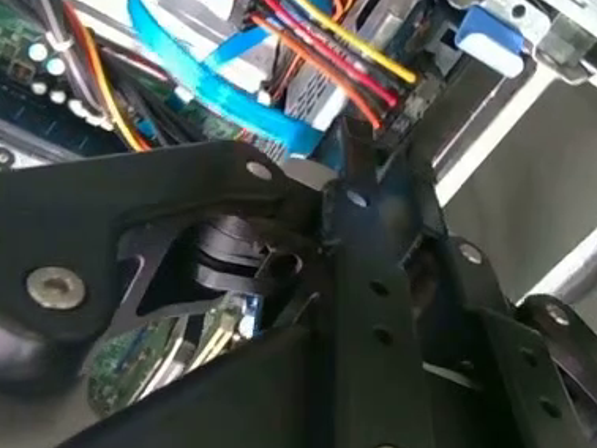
The distance between the lens and point x=488, y=210 is 26.5 centimetres.
Measured from the camera, point x=272, y=414 is 7.3 centimetres away.
The depth at point x=401, y=354 is 8.0 centimetres.
